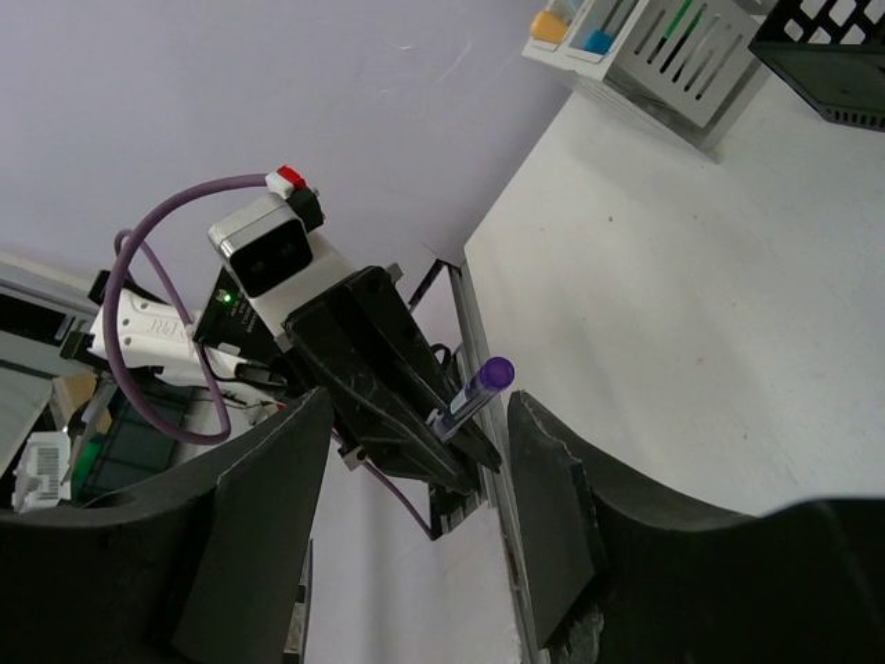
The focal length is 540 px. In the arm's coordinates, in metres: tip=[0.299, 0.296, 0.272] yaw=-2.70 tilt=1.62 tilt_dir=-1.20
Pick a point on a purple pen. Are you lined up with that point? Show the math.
Purple pen: pixel (492, 379)
Going straight down, the gripper lands at: (880, 587)
Gap right in the image ≈ 0.013 m, after correcting for the viewing angle (in raw pixels, the point is left of the landing spot)
Gap up in the image ≈ 0.006 m
Image right, in the arm's axes = (cos(yaw), sin(yaw)) = (cos(-2.70), sin(-2.70)) = (-0.904, -0.427)
Image up, in the arm's axes = (-sin(yaw), cos(yaw)) = (0.427, -0.904)
Move = gap right × image right + gap up × image up = 0.013 × (-0.904, -0.427) + 0.006 × (0.427, -0.904) = (-0.009, -0.011) m
Target = tip + move = (0.299, 0.296) + (-0.009, -0.011) = (0.290, 0.285) m
Distance to move = √((-0.009)² + (-0.011)²) = 0.014 m
Lined up (within 0.02 m)? 0.014 < 0.02, so yes
